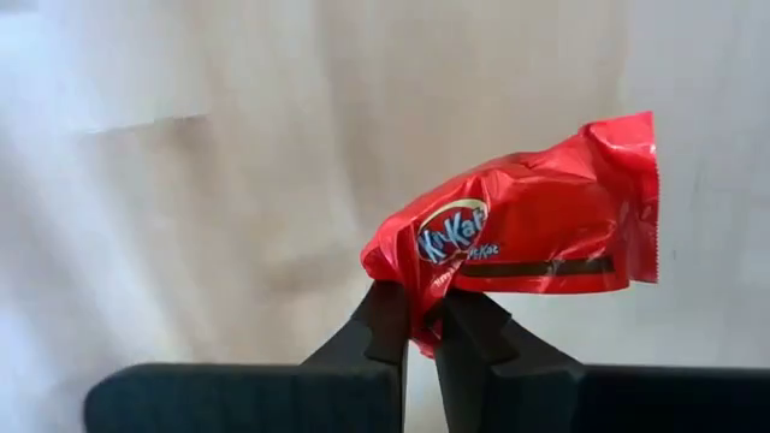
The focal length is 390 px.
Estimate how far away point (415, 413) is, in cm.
17.9
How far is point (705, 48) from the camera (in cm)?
10.9
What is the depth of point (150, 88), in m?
0.12
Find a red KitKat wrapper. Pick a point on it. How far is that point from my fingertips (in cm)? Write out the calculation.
Where the fingertips would meet: pixel (424, 288), depth ≈ 11.0 cm
Red KitKat wrapper: pixel (535, 224), depth ≈ 8.0 cm
Forward = object depth − fingertip depth = 8.0 − 11.0 = -3.0 cm
Right of the fingertips ≈ 2.0 cm
Down from the fingertips ≈ -1.8 cm
Straight-line distance = √(forward² + right² + down²) = √((-3.0)² + 2.0² + (-1.8)²) = 4.0 cm
